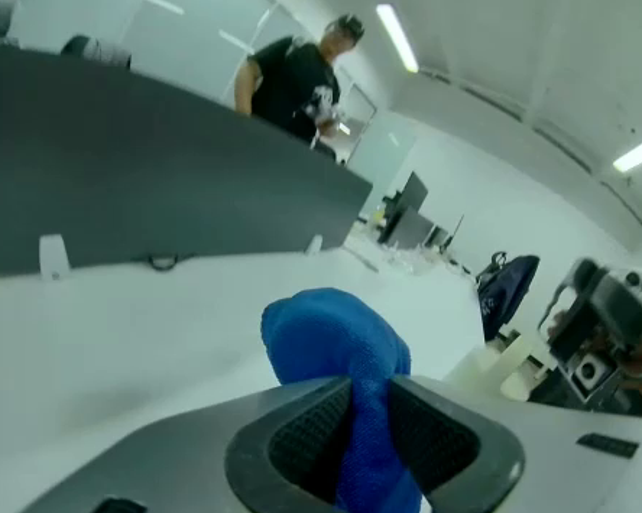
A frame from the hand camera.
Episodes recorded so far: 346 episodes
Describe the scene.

A gripper holds up a bunched blue cloth above a white desk with a dark divider panel along it. Someone in a black T-shirt and a cap stands beyond the divider in a bright office. Monitors, a dark bag and some equipment are visible towards the right.

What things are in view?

Blue cloth, gripper, white desk, dark divider, person, monitors, dark bag, ceiling lights

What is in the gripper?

Cloth

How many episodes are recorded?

346 episodes

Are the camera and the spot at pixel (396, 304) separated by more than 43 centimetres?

yes

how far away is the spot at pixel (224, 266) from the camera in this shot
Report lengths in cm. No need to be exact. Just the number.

41

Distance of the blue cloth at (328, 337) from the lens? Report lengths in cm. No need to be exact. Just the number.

10

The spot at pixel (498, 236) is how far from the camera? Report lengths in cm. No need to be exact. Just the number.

267

